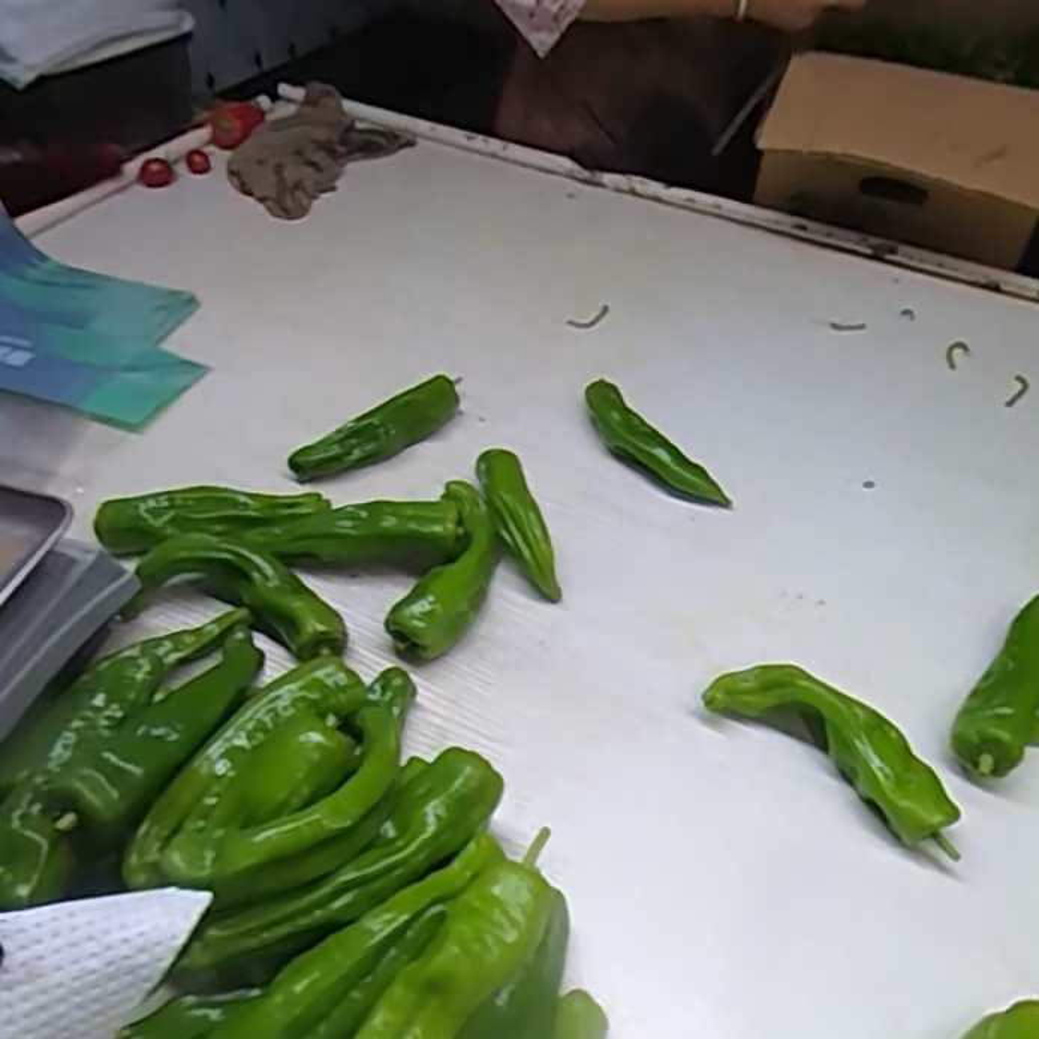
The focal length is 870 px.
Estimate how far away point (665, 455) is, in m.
0.684
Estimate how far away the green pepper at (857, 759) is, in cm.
51.9
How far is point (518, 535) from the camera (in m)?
0.607
